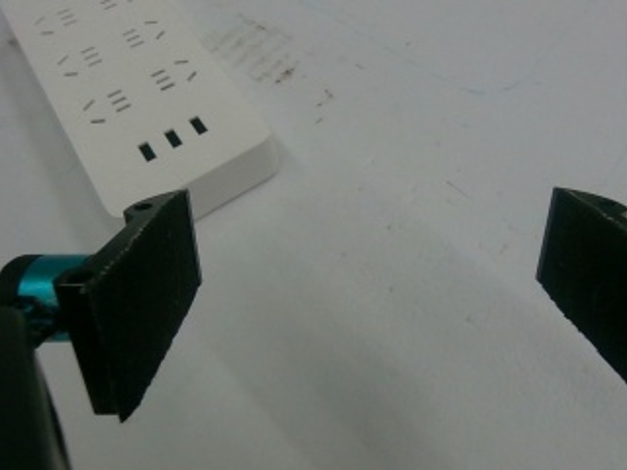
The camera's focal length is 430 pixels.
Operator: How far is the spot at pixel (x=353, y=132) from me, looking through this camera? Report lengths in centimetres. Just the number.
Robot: 24.6
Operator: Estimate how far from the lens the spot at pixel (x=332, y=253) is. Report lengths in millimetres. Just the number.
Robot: 211
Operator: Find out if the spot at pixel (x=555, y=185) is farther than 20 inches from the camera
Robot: no
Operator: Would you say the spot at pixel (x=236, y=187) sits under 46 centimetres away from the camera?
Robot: yes
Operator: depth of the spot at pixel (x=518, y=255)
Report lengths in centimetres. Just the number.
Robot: 20.3
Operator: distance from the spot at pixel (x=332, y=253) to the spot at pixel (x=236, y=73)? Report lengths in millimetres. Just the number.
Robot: 142
